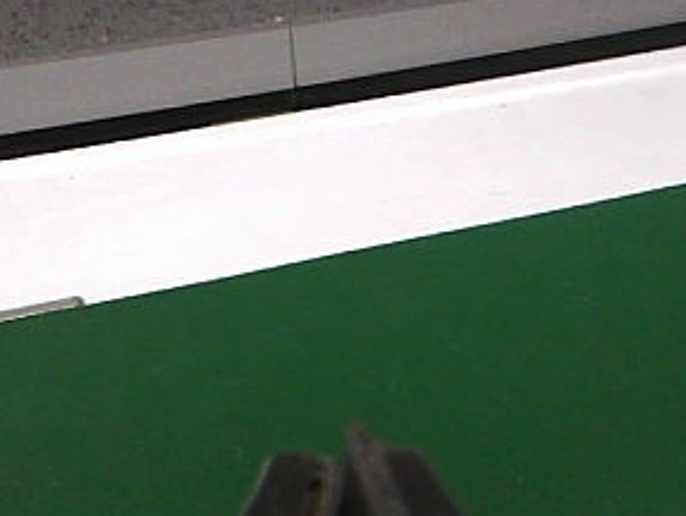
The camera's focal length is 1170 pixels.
camera proximity pixel x=601, y=397 vs pixel x=256, y=185:
pixel x=601, y=397
shallower of pixel x=118, y=68 and pixel x=565, y=383:
pixel x=565, y=383
camera range to pixel x=519, y=154:
57 cm
pixel x=601, y=58 distance from viewpoint:
62 cm
pixel x=352, y=213 depth (from camera):
55 cm
